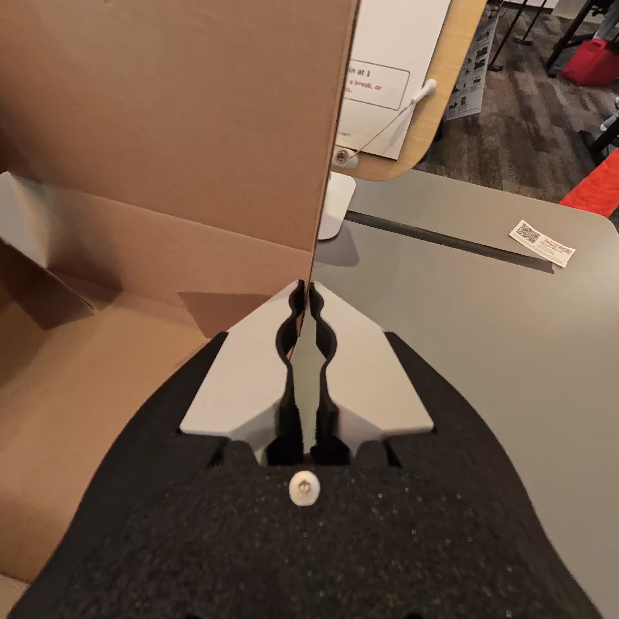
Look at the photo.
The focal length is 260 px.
From the viewpoint of this photo, the surface at x=149, y=158 is 7.2 inches away.
The surface at x=119, y=239 is at a depth of 9.9 inches.
As the crow flies, the surface at x=119, y=239 to the surface at x=605, y=603 is 20.1 inches.
The distance from the camera to the surface at x=240, y=509 is 1.8 inches.
